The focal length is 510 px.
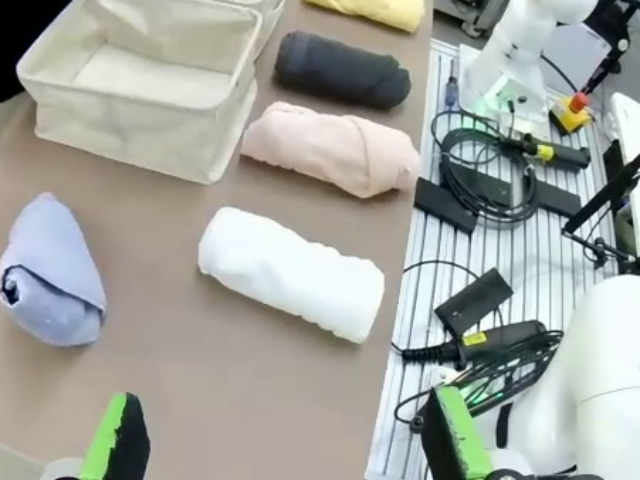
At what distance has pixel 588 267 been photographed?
3.138ft

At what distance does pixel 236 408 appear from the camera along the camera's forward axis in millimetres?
537

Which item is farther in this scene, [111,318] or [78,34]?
[78,34]

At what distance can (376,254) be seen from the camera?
676 mm

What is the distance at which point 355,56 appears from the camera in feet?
2.459

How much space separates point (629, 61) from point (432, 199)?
3.268 metres

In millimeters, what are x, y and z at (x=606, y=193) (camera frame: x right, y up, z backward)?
(479, 80, -765)

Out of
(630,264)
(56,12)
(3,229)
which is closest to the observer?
(3,229)

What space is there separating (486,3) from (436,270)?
2.232m

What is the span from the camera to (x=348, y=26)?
0.900 m

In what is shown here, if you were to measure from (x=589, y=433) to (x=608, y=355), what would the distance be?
0.074 m

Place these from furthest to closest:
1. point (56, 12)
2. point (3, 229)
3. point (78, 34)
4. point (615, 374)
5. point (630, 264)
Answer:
point (630, 264) → point (56, 12) → point (78, 34) → point (3, 229) → point (615, 374)

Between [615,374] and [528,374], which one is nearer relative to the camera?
[615,374]

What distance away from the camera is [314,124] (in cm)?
64.8

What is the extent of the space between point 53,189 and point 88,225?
76 mm

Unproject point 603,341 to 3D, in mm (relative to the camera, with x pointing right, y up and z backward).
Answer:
(271, -92, -430)

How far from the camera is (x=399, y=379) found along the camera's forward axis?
29.26 inches

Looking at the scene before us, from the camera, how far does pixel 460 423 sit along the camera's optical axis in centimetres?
12.1

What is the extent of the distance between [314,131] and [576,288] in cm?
62.5

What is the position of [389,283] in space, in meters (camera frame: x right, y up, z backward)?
(0.090, -0.055, -0.658)

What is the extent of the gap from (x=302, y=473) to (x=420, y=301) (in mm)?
388

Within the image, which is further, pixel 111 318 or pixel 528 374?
pixel 528 374

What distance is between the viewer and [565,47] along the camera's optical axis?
227.1 centimetres
